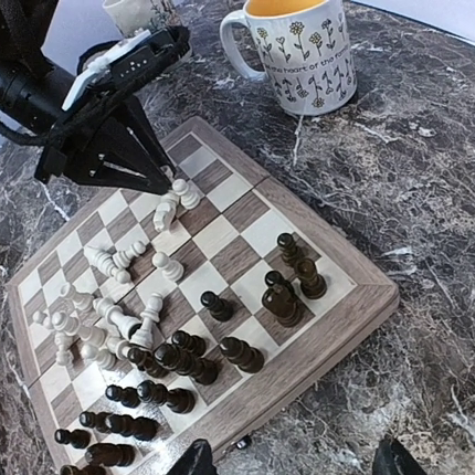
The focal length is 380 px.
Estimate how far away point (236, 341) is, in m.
0.205
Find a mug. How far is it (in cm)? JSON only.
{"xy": [299, 35], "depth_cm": 27.4}
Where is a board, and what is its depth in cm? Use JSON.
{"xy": [223, 240], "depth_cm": 28.5}
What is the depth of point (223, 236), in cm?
28.6
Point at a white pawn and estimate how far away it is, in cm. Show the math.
Location: (172, 270)
Opposite edges: (152, 258), (181, 276)
Apparent size = √((181 − 152)² + (276 − 258)²) = 34 px
Physical size ≈ 2.6 cm
Distance from the camera = focal length × physical size / apparent size = 380 × 2.6 / 34 = 29.1 cm
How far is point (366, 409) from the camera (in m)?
0.228
